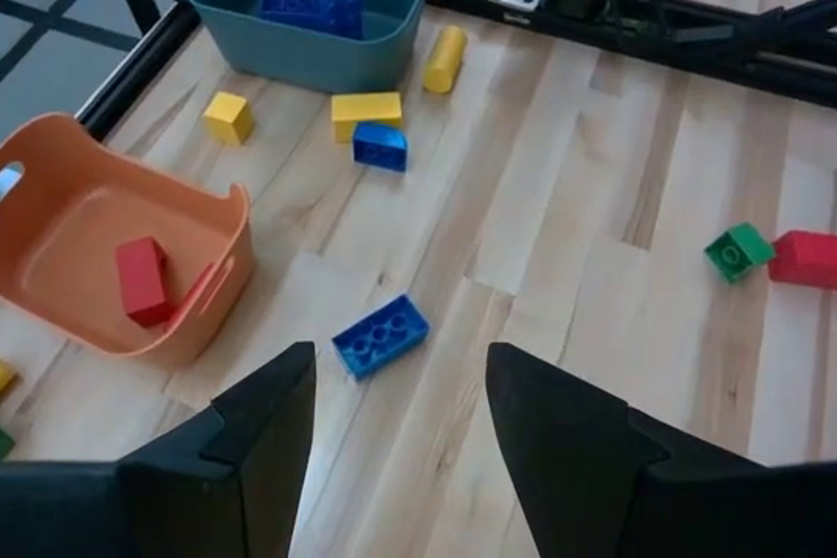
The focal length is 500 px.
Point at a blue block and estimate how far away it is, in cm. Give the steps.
Position in the image: (388, 334)
Opposite edges: (343, 361), (419, 313)
Span in pixels = sqrt((419 - 343)**2 + (361 - 313)**2) = 90 px
Physical span ~ 6.5 cm
Distance from the camera = focal length * physical span / span in pixels = 500 * 6.5 / 90 = 36.1 cm
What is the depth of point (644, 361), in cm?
36.6
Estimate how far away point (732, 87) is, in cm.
47.6
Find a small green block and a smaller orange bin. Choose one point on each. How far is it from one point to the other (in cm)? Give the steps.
Small green block: at (740, 250), depth ~ 37.4 cm
Smaller orange bin: at (30, 247), depth ~ 41.4 cm
Difference in the image plane ~ 56.0 cm
Depth difference = 41.4 - 37.4 = 4.0 cm
Straight-line distance = sqrt(difference in the image plane**2 + depth difference**2) = sqrt(56.0**2 + 4.0**2) = 56.1 cm
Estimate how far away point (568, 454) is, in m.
0.07
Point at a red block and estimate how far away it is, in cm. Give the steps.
Position in the image: (808, 264)
Opposite edges: (807, 284), (813, 233)
Span in pixels = sqrt((813 - 807)**2 + (284 - 233)**2) = 51 px
Physical span ~ 3.9 cm
Distance from the camera = focal length * physical span / span in pixels = 500 * 3.9 / 51 = 38.2 cm
